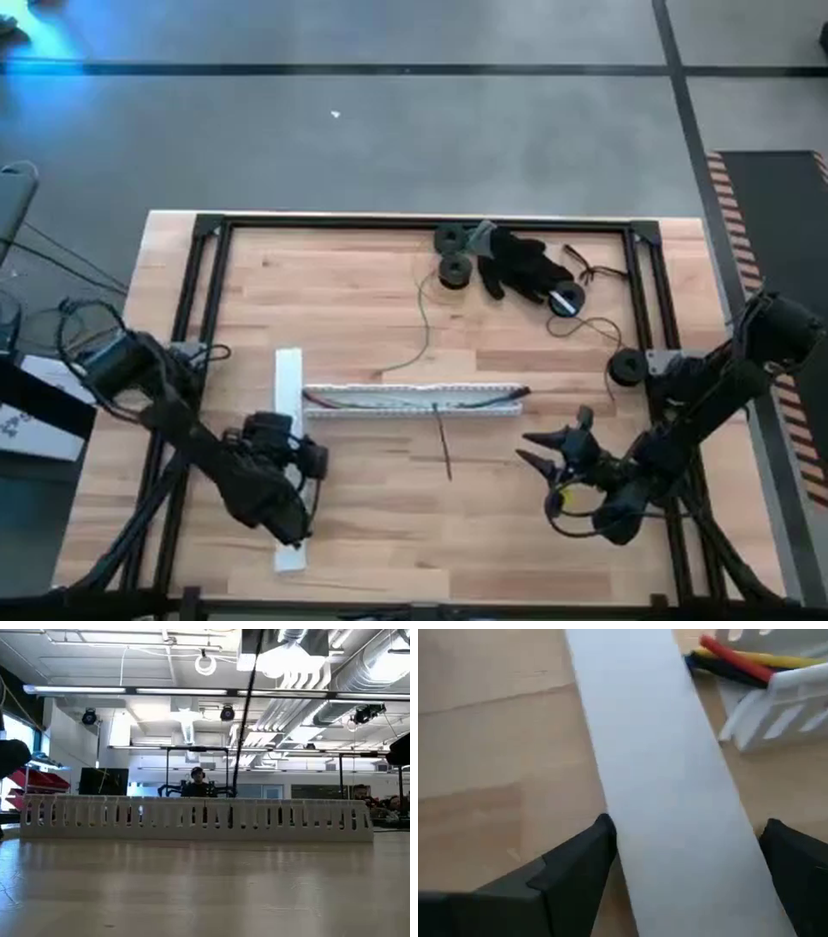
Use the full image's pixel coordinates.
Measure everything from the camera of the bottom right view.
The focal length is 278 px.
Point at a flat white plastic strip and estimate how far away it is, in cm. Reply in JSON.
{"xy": [666, 791], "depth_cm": 10.9}
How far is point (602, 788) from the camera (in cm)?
10.9
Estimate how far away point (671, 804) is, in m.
0.11
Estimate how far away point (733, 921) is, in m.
0.10
